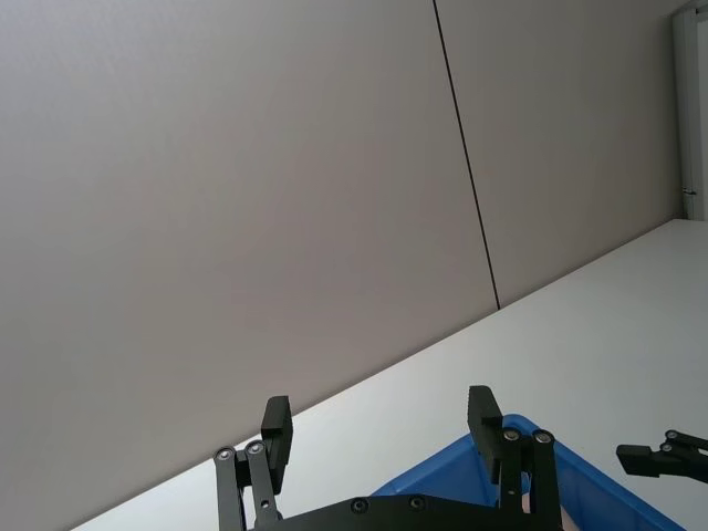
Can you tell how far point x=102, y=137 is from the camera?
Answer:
About 17.5 inches.
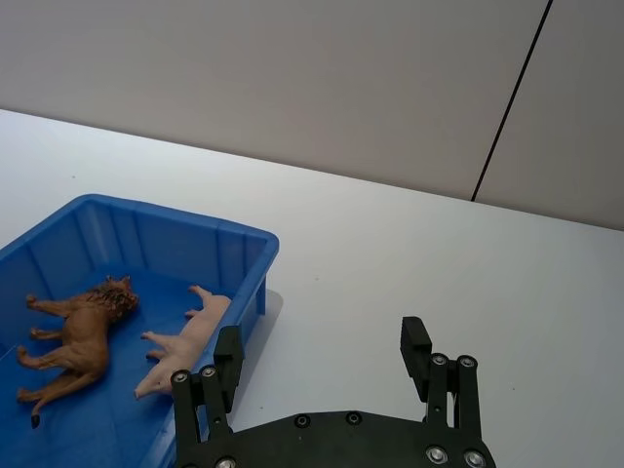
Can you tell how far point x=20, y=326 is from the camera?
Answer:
About 11.0 inches.
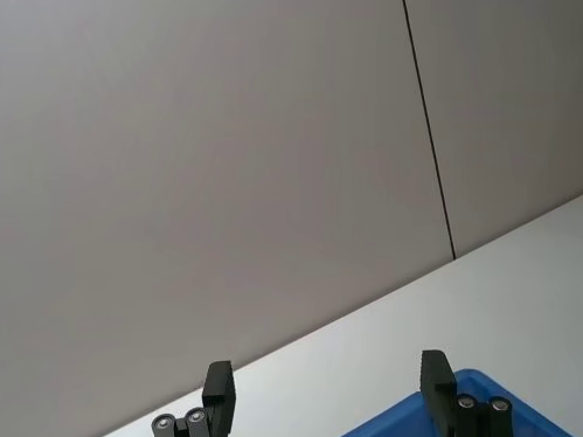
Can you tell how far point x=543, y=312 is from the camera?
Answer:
About 20.3 inches.
